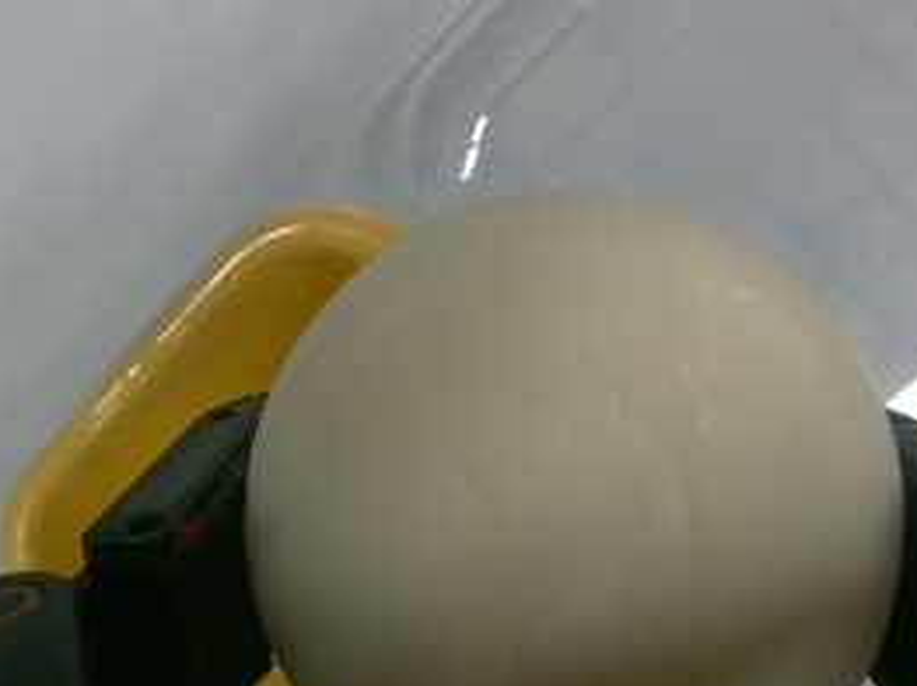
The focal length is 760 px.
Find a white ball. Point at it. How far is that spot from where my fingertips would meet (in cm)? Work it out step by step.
Where the fingertips would meet: at (544, 470), depth ≈ 11.4 cm
White ball: at (575, 484), depth ≈ 6.9 cm
Forward = object depth − fingertip depth = 6.9 − 11.4 = -4.5 cm
Right of the fingertips ≈ -0.1 cm
Down from the fingertips ≈ -0.2 cm
Total distance = √(forward² + right² + down²) = √((-4.5)² + (-0.1)² + (-0.2)²) = 4.5 cm
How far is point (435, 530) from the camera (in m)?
0.071
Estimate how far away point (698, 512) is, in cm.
7.0
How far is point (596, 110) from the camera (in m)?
0.148
